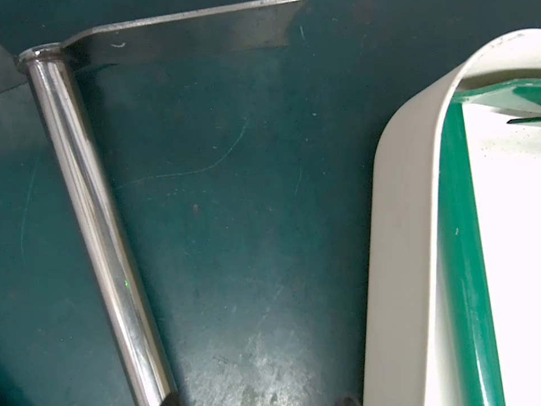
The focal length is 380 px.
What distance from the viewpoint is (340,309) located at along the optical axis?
8.97 inches

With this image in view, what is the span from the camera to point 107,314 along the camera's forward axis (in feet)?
0.61

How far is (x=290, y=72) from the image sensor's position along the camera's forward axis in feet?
0.73

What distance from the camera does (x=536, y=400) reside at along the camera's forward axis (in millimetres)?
246

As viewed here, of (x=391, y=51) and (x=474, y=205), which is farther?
(x=391, y=51)

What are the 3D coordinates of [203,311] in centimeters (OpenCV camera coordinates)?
(-3.8, 5.7, 21.4)

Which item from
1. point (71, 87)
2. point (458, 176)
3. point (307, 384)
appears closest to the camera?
point (71, 87)

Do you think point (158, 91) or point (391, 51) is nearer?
point (158, 91)

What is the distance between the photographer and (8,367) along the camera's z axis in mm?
196

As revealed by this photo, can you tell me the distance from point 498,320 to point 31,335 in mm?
273

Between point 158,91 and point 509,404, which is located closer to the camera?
point 158,91

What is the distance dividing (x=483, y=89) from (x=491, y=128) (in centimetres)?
5.7

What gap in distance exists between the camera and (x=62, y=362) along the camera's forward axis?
0.659ft

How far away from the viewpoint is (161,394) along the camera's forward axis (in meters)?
0.19

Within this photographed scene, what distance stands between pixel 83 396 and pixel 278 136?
17.2 cm

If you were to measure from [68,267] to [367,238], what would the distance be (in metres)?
0.17

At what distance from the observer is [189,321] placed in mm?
213

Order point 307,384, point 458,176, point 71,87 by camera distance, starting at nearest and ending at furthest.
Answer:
point 71,87, point 458,176, point 307,384

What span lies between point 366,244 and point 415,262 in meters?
0.07

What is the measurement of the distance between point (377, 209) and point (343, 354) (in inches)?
3.30

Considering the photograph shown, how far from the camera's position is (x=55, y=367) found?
20.0 centimetres

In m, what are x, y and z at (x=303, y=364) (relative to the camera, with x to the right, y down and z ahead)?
(0.019, 0.089, 0.224)

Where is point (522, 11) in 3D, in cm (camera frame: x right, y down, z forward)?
(16.2, -11.6, 25.0)
